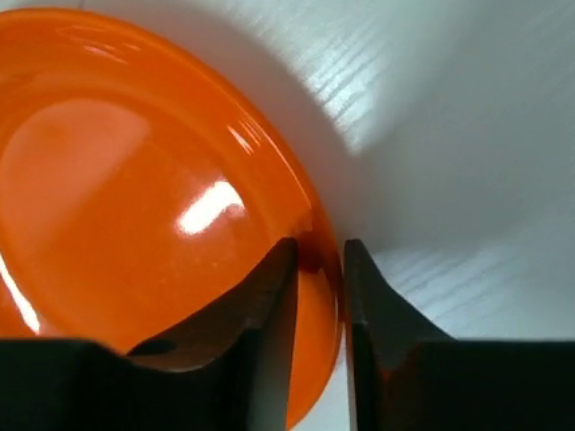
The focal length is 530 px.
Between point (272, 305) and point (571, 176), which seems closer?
point (272, 305)

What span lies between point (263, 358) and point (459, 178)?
7.6cm

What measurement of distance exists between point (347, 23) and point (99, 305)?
12.6cm

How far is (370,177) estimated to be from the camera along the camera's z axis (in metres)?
0.141

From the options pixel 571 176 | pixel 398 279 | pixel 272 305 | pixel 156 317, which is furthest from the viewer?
pixel 156 317

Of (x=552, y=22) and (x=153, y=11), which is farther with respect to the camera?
(x=153, y=11)

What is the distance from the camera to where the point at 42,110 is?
0.529 ft

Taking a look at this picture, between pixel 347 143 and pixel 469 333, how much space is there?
0.067 m

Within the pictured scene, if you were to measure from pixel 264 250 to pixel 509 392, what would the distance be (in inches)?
4.98

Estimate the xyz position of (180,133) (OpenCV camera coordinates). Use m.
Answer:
(-0.029, -0.023, 0.148)

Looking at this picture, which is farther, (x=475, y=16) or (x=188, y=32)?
(x=188, y=32)

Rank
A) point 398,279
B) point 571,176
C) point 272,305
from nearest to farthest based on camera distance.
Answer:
1. point 272,305
2. point 571,176
3. point 398,279

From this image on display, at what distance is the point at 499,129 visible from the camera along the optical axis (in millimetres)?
124

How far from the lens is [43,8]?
0.138 m

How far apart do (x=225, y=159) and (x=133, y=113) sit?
0.030 m

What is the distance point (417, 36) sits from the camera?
0.121 metres

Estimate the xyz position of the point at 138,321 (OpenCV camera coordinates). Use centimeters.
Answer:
(-4.9, 3.6, 18.5)

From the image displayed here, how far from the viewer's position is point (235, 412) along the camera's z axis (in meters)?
0.064

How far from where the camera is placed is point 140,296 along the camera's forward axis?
0.590 ft

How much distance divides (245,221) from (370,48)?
60 mm

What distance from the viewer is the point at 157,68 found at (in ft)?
0.455

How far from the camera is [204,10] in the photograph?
0.136 metres

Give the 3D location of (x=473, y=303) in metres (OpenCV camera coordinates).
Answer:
(0.053, 0.025, 0.147)
